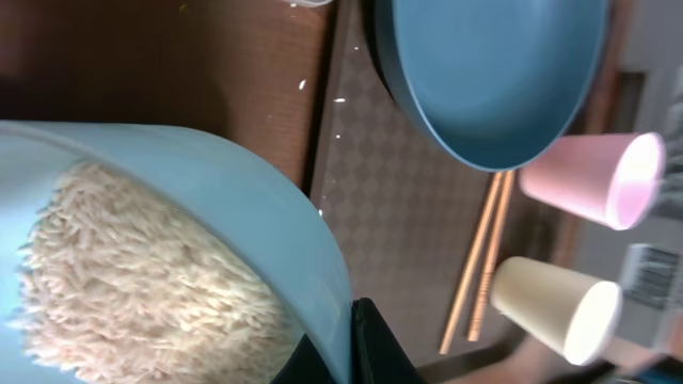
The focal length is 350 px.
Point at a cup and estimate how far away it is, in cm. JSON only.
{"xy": [593, 176], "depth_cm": 26.5}
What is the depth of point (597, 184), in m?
0.262
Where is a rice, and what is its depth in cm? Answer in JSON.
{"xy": [151, 309], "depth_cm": 10.8}
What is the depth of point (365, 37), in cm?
21.8
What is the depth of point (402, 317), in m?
0.294
